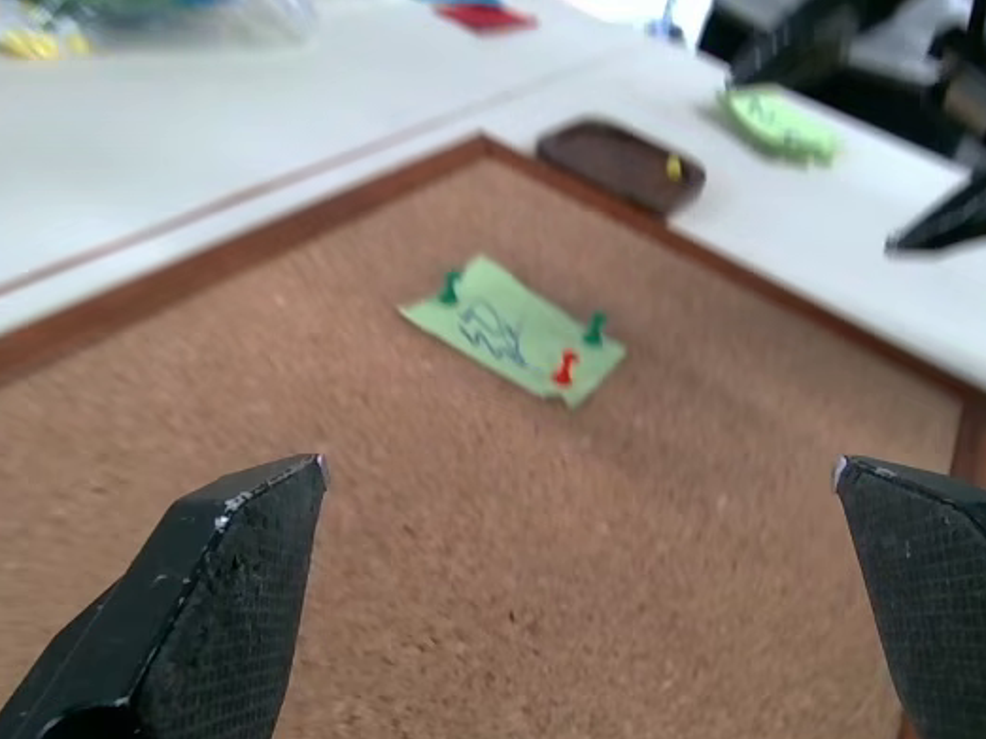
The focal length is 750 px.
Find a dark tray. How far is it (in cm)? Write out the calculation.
Pixel: (595, 159)
Edges: (553, 131), (695, 198)
Apparent size = √((695 − 553)² + (198 − 131)²) = 157 px
Actual size ≈ 9.3 cm
Depth = focal length × actual size / apparent size = 750 × 9.3 / 157 = 44.4 cm
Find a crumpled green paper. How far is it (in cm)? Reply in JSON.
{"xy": [781, 120], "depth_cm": 56.5}
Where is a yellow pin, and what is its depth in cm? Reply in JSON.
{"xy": [671, 165], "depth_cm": 44.7}
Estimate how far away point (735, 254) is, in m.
0.403
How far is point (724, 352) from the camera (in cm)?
31.2
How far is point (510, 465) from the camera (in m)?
0.236
